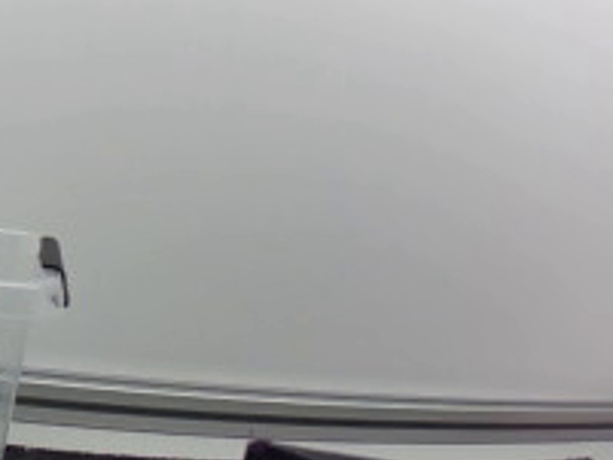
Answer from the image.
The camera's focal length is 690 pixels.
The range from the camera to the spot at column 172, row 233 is 623 millimeters.
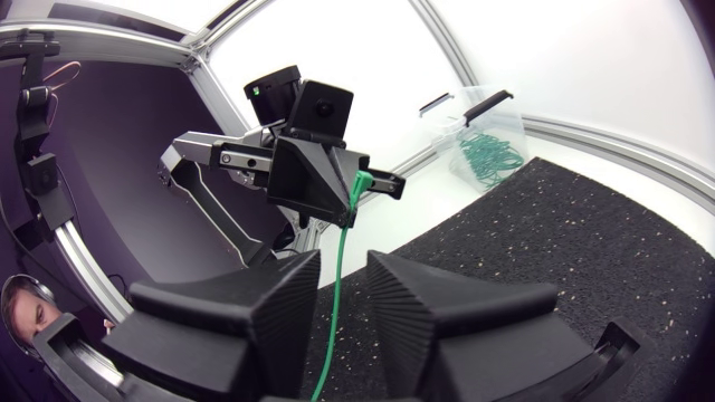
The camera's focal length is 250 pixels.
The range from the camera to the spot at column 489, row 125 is 427 millimeters.
